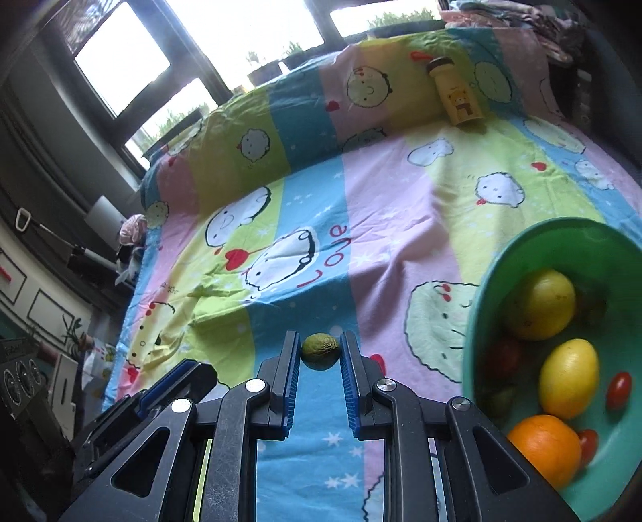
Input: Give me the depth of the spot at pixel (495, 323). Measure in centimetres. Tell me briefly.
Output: About 14.9 centimetres from the camera.
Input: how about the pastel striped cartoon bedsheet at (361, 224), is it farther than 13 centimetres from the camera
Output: Yes.
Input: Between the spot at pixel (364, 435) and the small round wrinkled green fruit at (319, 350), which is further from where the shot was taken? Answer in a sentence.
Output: The small round wrinkled green fruit at (319, 350) lies farther out.
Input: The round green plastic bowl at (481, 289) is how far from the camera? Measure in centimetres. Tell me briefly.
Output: Somewhere near 11.9 centimetres.
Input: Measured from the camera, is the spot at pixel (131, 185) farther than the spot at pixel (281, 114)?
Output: Yes.
